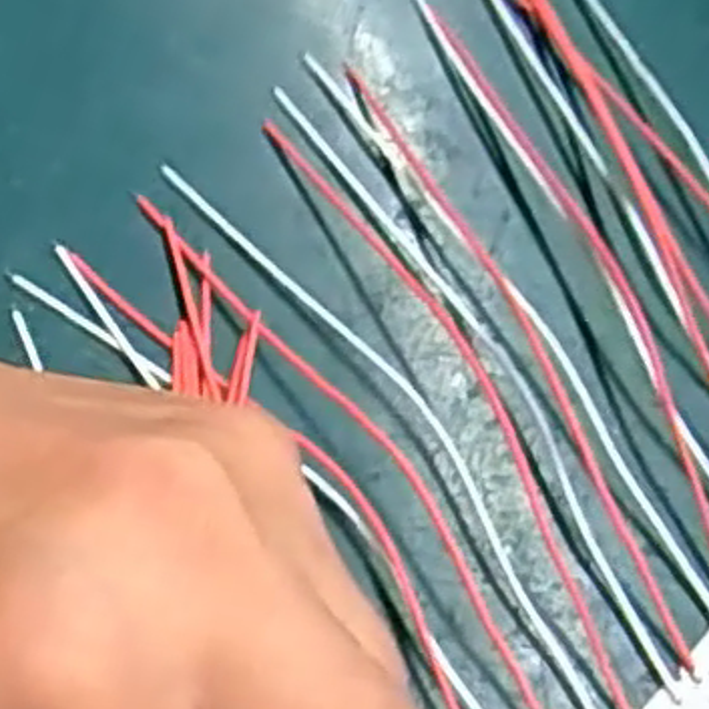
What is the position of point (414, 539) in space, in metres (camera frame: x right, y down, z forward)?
(0.011, 0.033, 0.215)

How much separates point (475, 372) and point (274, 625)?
101 millimetres

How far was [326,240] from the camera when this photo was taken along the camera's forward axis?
0.243 m

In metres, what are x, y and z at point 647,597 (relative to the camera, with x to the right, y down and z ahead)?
(0.051, 0.043, 0.211)

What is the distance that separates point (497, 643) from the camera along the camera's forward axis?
0.676 feet

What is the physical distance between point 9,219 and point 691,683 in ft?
0.503

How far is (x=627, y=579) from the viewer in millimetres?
213

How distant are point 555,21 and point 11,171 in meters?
0.118

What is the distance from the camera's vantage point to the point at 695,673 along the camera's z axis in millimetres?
205

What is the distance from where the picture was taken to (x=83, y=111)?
252mm

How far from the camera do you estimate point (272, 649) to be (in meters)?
0.137

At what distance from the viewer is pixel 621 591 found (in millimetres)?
212

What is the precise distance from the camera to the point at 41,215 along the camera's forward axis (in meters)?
0.238

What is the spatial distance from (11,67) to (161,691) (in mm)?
170

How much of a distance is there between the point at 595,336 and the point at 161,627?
134mm

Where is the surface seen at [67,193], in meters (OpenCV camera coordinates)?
(-0.058, -0.032, 0.242)

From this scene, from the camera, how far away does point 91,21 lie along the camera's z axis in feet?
0.864

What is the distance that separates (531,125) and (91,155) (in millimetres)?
90
